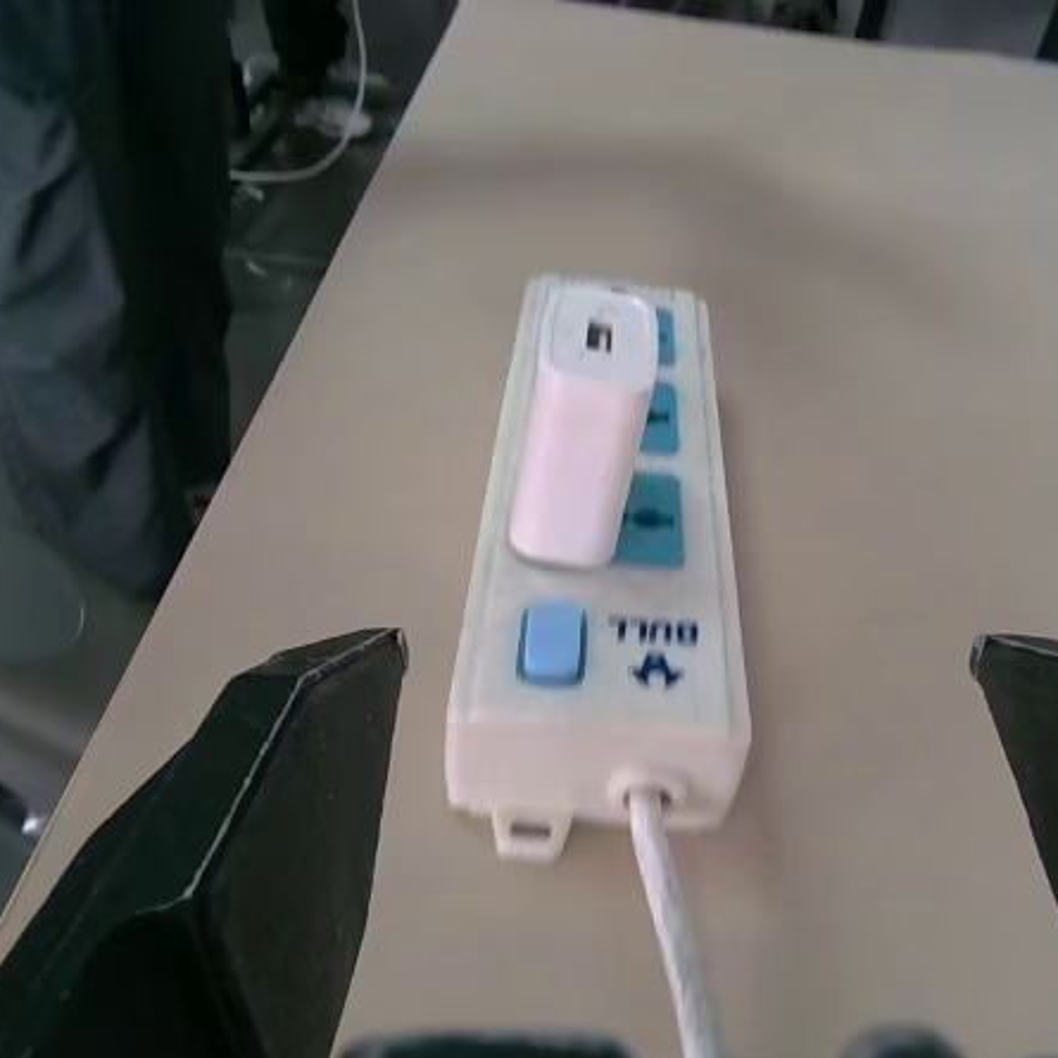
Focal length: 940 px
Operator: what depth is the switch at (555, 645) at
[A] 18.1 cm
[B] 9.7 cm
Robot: A
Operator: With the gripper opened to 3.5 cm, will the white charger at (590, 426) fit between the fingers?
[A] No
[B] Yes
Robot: B
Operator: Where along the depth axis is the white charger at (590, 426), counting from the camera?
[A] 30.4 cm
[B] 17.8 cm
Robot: B
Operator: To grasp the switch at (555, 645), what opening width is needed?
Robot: 1.3 cm
